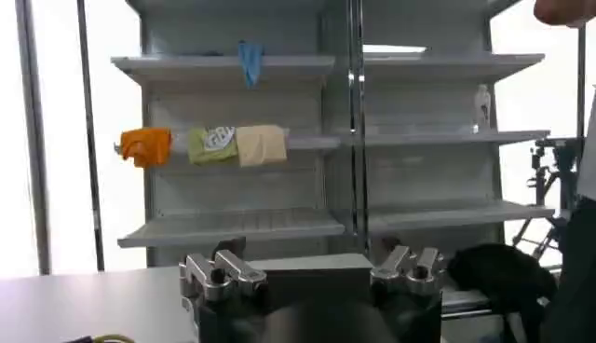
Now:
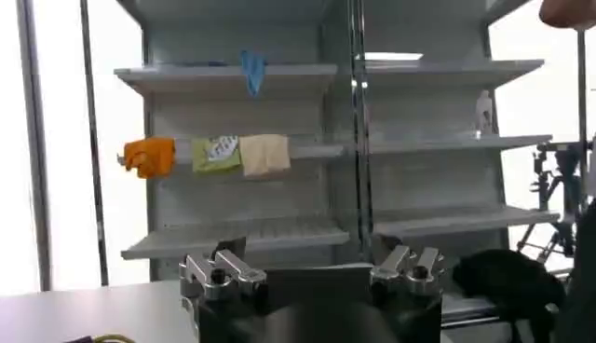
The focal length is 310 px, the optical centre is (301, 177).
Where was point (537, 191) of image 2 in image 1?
[534, 186]
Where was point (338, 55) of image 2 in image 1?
[336, 47]
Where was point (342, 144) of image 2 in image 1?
[339, 136]
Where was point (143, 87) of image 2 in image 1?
[141, 76]
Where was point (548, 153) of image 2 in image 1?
[546, 149]
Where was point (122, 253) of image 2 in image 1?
[119, 241]
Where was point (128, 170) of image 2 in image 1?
[124, 159]
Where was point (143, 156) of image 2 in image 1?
[140, 145]
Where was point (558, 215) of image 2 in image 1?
[554, 211]
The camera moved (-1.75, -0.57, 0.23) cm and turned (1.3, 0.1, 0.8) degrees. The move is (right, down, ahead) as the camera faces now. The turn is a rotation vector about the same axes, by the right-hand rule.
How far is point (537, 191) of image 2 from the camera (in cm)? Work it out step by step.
Same point in image 1: (534, 186)
Lens distortion: small
Without the rotation = (534, 186) rotated by (-1.3, -0.1, -0.8) degrees = (533, 190)
Disparity in x = 533 - 537 = -4 px, too small to triangulate
Estimated depth ≈ 160.3 cm
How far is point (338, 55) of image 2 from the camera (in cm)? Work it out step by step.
Same point in image 1: (336, 47)
Lens distortion: small
Without the rotation = (336, 47) rotated by (-1.3, -0.1, -0.8) degrees = (333, 55)
Disparity in x = 333 - 338 = -5 px, too small to triangulate
Estimated depth ≈ 130.6 cm
